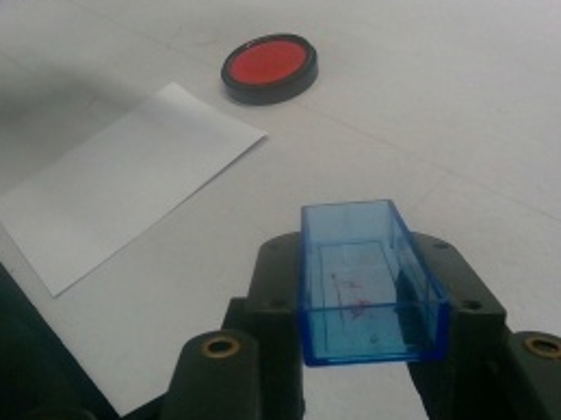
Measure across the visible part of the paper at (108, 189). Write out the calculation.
Actual size: about 14.9 cm
Edge pixels: (22, 251), (217, 111)
Size in the image = sqrt((217 - 22)^2 + (251 - 111)^2) = 240 px
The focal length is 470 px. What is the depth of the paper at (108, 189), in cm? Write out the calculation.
Distance = focal length * actual size / size in the image = 470 * 14.9 / 240 = 29.2 cm
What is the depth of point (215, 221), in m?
0.26
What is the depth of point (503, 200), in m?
0.24
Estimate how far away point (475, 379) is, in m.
0.08
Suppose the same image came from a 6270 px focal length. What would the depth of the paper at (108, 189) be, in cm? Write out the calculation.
Distance = focal length * actual size / size in the image = 6270 * 14.9 / 240 = 389.3 cm
